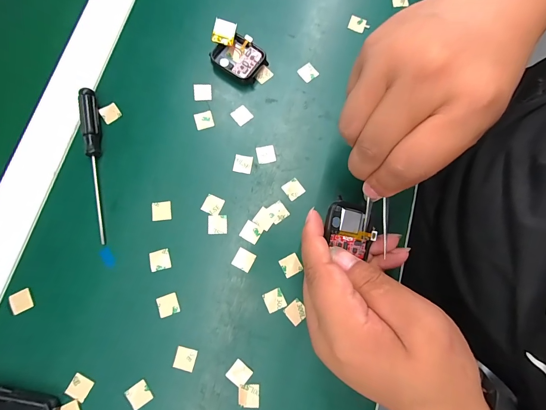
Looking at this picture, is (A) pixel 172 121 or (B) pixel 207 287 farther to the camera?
(A) pixel 172 121

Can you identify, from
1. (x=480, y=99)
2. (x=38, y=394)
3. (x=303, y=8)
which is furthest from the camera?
(x=303, y=8)

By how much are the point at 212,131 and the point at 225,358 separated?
0.185 metres

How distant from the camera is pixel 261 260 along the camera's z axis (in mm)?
236

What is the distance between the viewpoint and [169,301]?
0.743 feet

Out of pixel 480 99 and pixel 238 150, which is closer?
pixel 480 99

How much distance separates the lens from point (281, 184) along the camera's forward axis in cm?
24.9

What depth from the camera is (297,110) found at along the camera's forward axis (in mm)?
262

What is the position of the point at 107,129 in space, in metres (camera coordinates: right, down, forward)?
(-0.145, -0.066, 0.254)

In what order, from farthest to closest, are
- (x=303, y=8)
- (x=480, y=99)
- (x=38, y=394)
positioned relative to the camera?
(x=303, y=8)
(x=38, y=394)
(x=480, y=99)

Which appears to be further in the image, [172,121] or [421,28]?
[172,121]

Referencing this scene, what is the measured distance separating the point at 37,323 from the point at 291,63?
0.301 metres

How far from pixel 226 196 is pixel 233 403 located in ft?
0.515

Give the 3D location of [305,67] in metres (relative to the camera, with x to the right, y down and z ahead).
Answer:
(0.030, -0.128, 0.270)

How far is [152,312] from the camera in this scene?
0.740 feet

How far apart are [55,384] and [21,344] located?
3.9 centimetres

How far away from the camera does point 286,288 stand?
232 mm

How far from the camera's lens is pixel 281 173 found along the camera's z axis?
0.823ft

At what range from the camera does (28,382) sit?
0.695 feet

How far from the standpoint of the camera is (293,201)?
0.807 feet

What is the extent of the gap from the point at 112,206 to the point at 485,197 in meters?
0.307

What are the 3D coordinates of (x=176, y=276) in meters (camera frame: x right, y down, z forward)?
(-0.078, 0.057, 0.232)
